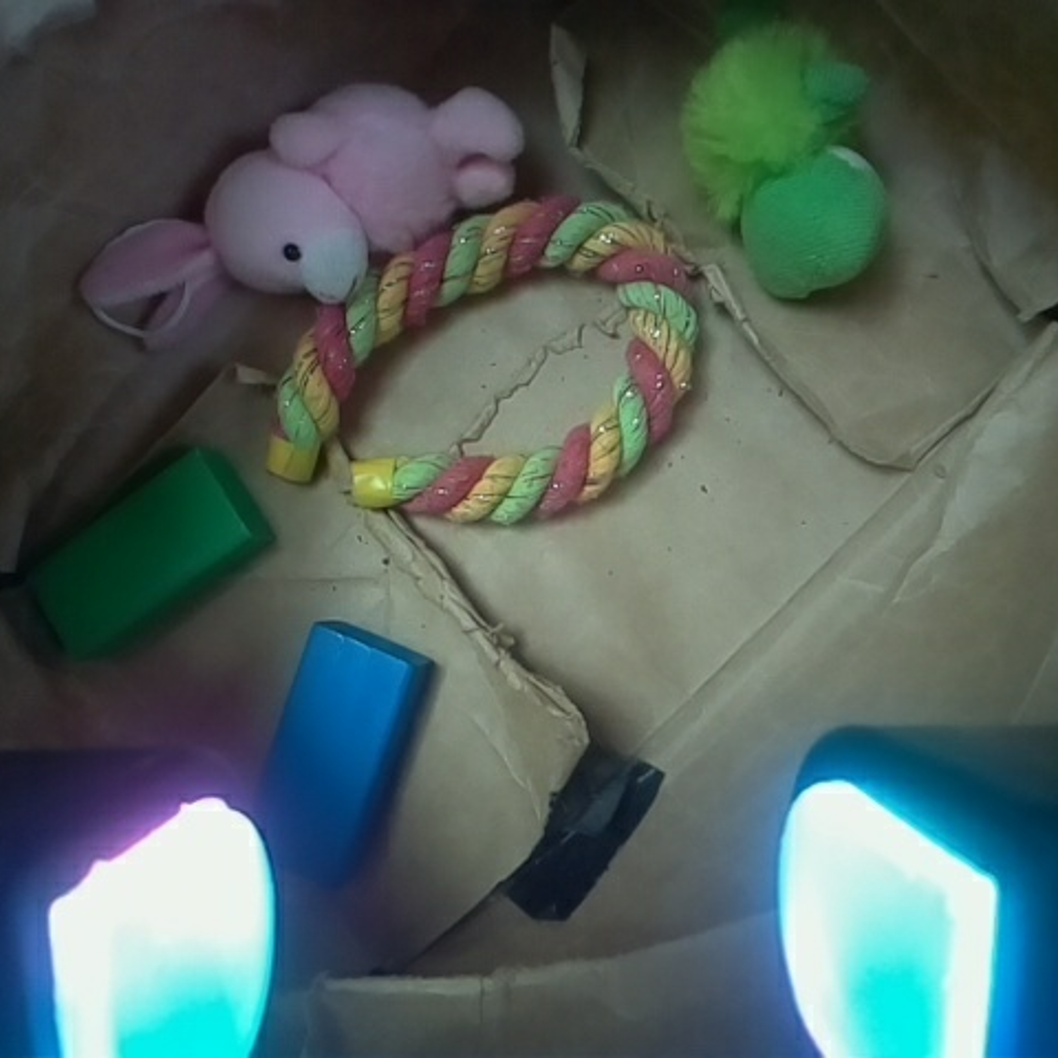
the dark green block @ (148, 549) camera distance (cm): 21.3
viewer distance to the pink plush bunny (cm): 19.4
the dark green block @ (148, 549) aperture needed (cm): 3.6
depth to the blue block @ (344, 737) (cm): 20.8
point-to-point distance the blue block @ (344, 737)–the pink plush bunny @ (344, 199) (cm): 15.0
